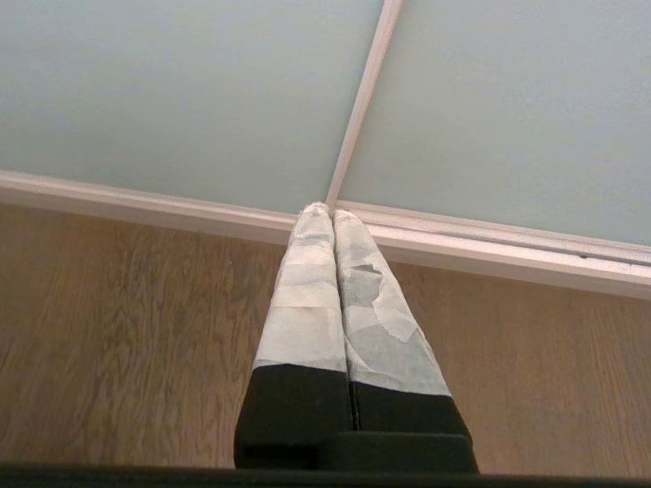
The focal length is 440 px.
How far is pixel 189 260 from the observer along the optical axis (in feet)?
2.46

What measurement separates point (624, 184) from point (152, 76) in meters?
0.60

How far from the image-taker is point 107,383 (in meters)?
0.64

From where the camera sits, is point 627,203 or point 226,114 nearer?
point 226,114

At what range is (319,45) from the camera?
41.3 cm

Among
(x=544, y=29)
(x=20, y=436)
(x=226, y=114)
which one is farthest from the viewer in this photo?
(x=20, y=436)

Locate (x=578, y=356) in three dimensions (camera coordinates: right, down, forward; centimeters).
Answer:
(44.8, 20.1, 80.5)

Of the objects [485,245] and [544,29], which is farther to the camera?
[485,245]

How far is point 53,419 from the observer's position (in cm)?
60.9

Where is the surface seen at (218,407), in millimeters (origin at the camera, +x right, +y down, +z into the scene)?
(-167, 254, 660)

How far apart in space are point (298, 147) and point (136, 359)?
0.42 metres

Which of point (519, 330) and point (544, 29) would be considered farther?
point (519, 330)

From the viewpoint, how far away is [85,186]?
0.69 m

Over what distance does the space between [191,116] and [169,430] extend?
0.46 metres

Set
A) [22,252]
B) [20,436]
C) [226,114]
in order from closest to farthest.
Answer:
[226,114] → [20,436] → [22,252]

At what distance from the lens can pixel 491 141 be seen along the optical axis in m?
0.52

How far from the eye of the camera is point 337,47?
1.354 feet

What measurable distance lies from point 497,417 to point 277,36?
66.7 cm

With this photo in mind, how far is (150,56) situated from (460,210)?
18.50 inches

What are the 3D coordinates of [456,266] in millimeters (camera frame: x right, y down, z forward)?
(237, 42, 820)

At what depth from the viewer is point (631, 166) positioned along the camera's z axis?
552mm

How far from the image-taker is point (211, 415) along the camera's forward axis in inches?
25.72

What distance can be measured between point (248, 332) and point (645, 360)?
71.8 cm
